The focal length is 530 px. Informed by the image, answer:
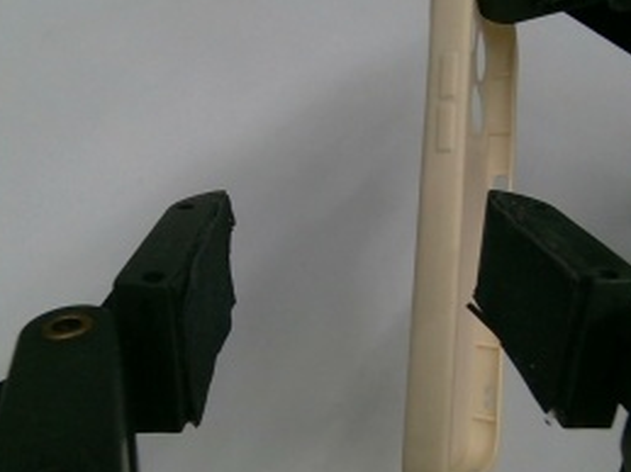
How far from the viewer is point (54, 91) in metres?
0.27

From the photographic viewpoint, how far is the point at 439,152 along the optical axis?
0.14 m

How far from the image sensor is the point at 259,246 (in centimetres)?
25.4

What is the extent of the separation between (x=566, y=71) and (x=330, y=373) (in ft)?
1.07

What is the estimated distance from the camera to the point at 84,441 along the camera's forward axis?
5.4cm

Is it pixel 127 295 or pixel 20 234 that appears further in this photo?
pixel 20 234

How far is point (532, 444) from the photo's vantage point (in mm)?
240

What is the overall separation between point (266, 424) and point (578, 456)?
5.83 inches

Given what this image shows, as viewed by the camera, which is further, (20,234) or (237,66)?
(237,66)

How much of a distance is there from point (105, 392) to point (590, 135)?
0.40 meters

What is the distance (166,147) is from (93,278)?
0.08 m

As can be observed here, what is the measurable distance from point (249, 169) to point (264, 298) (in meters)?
0.07

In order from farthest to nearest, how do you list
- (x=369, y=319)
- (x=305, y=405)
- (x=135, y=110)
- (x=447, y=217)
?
(x=135, y=110) > (x=369, y=319) > (x=305, y=405) > (x=447, y=217)

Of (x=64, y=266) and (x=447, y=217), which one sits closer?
(x=447, y=217)

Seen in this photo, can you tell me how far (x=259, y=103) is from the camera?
0.995ft

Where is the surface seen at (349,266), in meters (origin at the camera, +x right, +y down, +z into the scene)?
(0.017, 0.015, 0.263)

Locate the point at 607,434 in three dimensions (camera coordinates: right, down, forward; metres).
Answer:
(0.142, 0.097, 0.253)

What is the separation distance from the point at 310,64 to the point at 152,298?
0.929 ft

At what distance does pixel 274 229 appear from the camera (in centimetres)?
26.2

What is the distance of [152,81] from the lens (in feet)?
0.95

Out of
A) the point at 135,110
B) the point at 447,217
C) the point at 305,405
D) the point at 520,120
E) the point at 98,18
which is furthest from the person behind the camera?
the point at 520,120

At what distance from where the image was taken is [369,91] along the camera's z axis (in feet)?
1.10

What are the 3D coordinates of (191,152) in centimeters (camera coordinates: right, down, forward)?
(-6.4, -4.3, 27.2)
